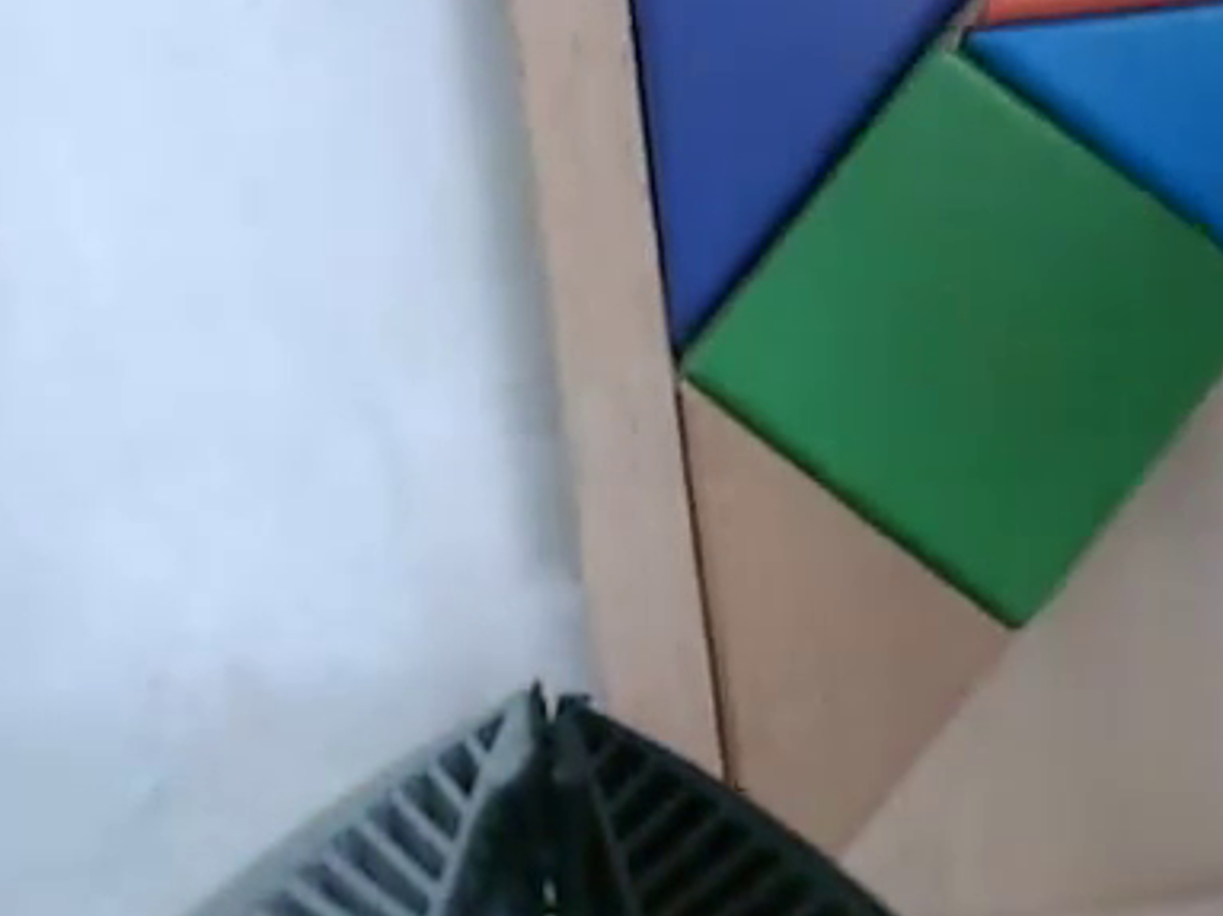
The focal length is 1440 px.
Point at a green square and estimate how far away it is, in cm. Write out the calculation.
Pixel: (985, 327)
Edge pixels: (847, 502), (1107, 163)
Apparent size = sqrt((1107 - 847)^2 + (502 - 163)^2) = 427 px
Real size: about 3.7 cm
Depth = focal length * real size / apparent size = 1440 * 3.7 / 427 = 12.5 cm
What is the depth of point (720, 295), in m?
0.128
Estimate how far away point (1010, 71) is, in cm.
12.4
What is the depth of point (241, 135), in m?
0.135
